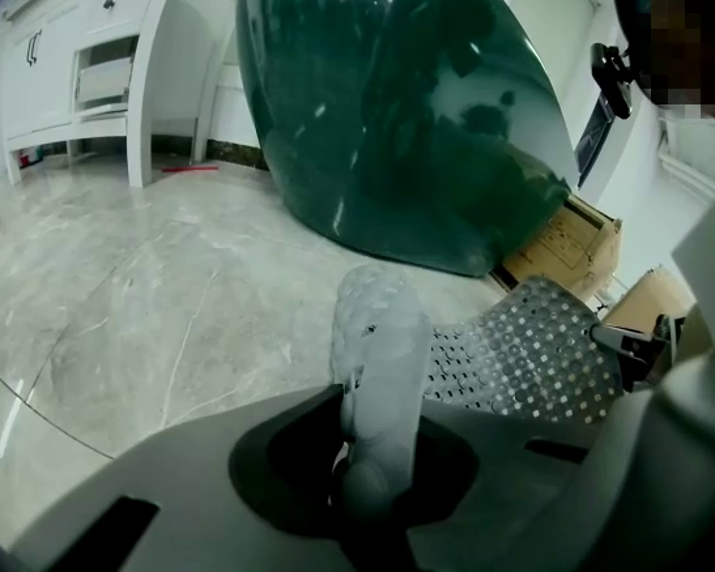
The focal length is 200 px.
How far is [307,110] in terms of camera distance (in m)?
0.281

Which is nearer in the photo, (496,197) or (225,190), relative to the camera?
(496,197)

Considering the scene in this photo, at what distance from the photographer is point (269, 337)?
22.0 cm

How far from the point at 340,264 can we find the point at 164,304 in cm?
31.1

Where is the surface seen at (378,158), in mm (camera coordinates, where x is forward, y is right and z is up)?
(322, 40, 230)

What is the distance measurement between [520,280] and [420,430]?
102.4cm

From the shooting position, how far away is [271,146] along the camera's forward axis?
356 mm

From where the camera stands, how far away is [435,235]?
452mm

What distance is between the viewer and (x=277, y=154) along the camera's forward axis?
363 millimetres

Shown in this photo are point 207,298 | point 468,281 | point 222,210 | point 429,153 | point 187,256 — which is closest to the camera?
point 207,298

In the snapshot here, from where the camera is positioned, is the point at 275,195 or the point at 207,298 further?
the point at 275,195

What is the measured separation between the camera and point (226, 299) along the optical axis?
9.10 inches

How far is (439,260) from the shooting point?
544mm

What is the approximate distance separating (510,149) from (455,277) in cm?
43.8

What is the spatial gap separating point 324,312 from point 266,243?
0.637 ft

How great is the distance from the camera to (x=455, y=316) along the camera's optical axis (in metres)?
0.442

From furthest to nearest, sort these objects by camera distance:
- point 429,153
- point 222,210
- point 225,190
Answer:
point 225,190 → point 222,210 → point 429,153

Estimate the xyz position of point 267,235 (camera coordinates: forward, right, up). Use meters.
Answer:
(0.382, -0.187, 0.106)

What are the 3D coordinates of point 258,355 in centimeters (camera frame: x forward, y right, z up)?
(19.7, -11.0, -7.8)

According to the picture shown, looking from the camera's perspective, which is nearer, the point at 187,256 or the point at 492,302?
the point at 187,256

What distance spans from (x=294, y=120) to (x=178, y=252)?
0.315 meters

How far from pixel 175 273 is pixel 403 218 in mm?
419

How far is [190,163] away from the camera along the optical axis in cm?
56.4
